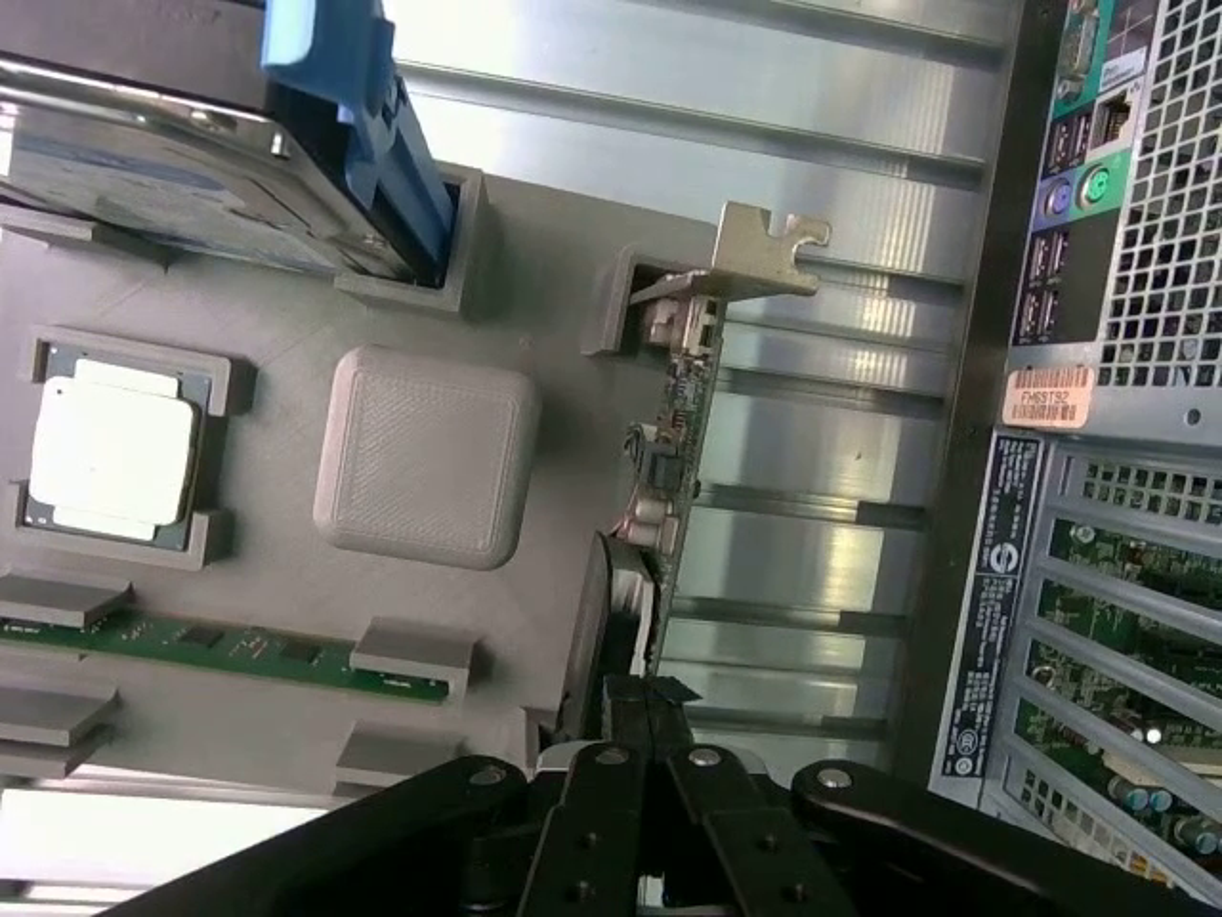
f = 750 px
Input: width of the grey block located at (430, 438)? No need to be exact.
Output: 3 centimetres
